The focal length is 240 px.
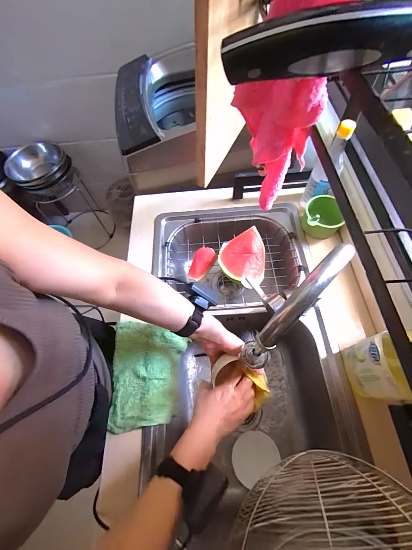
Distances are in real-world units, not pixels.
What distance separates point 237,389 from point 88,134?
1482 millimetres

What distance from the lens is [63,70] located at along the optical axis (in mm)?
997

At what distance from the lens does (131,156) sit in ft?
2.26

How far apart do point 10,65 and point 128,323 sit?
49.48 inches

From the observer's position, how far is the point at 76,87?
42.30 inches

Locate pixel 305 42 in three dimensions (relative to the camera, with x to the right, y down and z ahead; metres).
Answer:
(0.052, -0.123, 0.124)

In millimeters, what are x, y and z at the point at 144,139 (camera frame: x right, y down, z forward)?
(-177, -387, 676)

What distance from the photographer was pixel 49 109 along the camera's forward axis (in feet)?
3.87

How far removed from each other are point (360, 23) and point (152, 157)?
66.5cm

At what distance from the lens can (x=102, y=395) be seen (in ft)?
1.32

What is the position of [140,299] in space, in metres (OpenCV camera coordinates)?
(-0.106, 0.038, 0.391)

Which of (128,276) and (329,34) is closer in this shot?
(329,34)

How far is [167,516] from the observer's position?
0.33m

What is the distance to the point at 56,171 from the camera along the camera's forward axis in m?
1.21

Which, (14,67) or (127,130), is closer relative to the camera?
(127,130)

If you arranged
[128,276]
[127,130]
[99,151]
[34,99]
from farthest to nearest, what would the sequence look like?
[99,151]
[34,99]
[127,130]
[128,276]

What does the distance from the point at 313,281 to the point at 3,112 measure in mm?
1661

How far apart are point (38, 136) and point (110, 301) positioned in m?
1.45

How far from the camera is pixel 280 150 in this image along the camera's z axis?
22.3 centimetres

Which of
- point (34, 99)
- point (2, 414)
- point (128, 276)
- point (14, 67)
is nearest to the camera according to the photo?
point (2, 414)

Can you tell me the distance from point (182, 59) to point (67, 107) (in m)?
0.65

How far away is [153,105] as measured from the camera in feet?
3.24

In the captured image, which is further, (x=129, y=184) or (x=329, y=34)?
(x=129, y=184)
